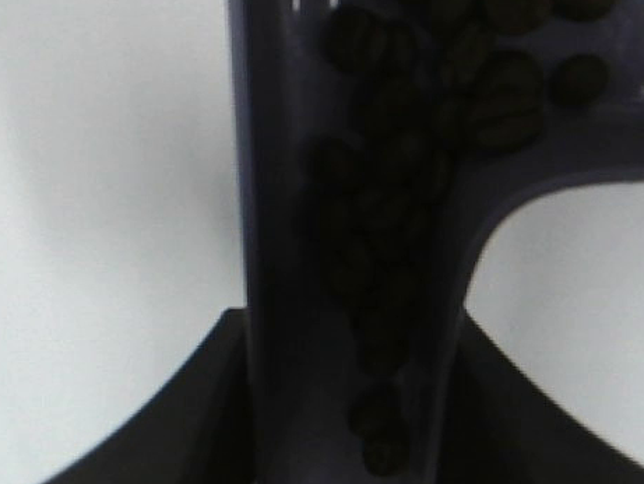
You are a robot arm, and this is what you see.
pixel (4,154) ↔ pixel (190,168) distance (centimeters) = 4.4
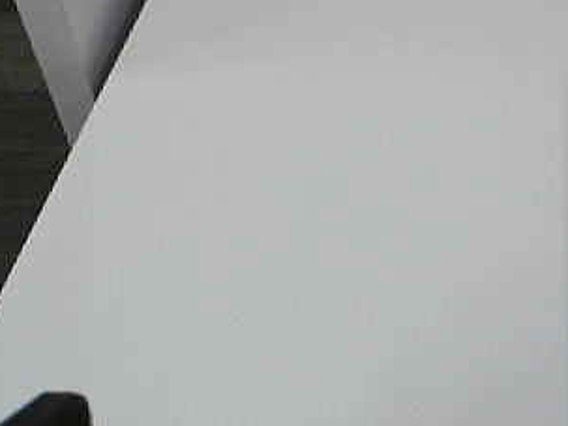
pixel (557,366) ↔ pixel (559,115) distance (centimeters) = 17.1
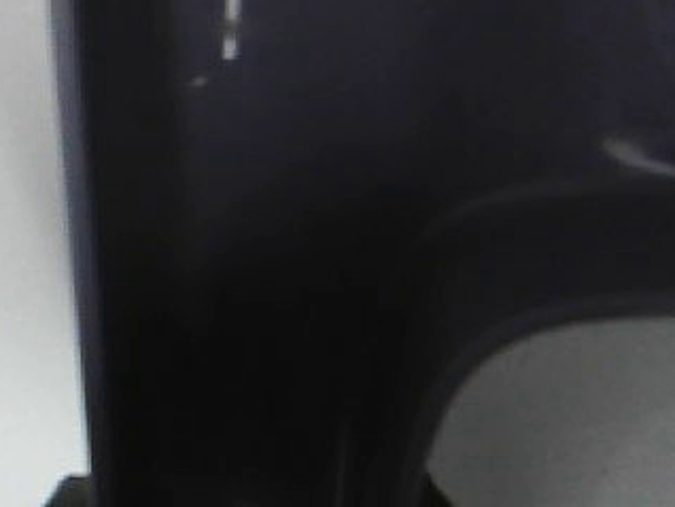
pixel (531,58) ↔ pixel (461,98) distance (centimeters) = 0.9
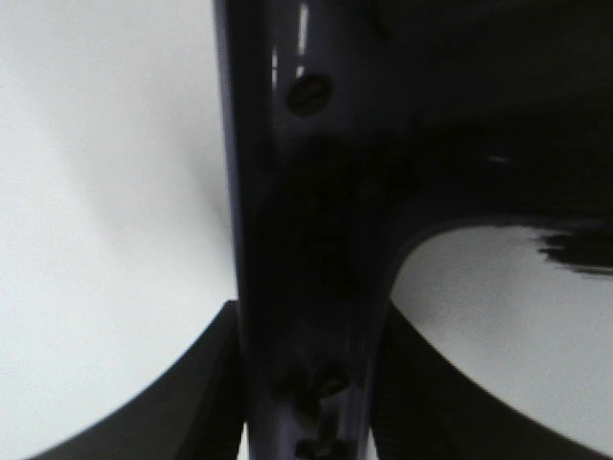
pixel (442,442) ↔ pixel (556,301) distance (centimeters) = 9.7
